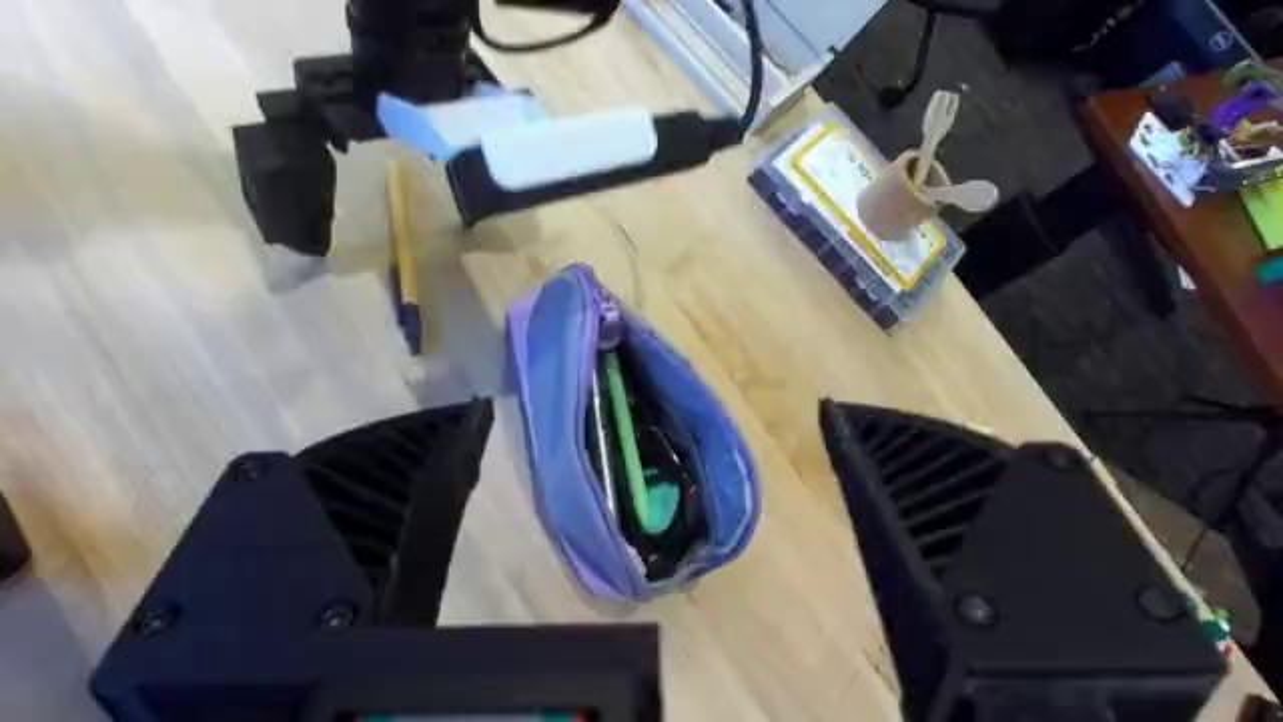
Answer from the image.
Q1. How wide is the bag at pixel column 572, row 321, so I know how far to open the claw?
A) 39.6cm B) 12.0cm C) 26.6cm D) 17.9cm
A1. B

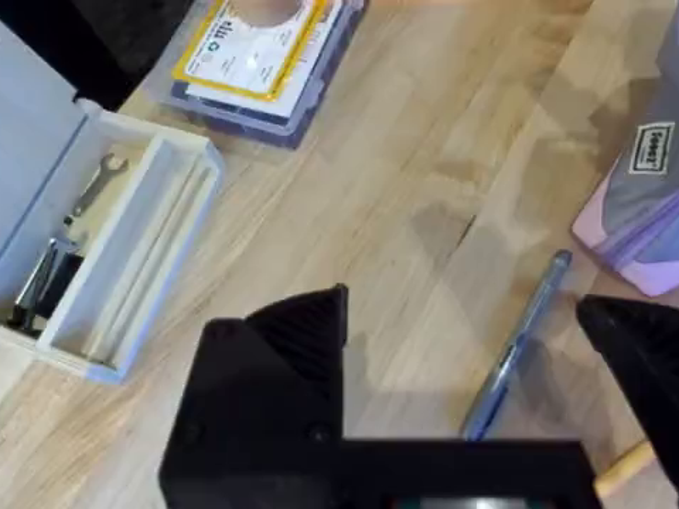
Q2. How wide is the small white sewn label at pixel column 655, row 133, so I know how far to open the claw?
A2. 2.0cm

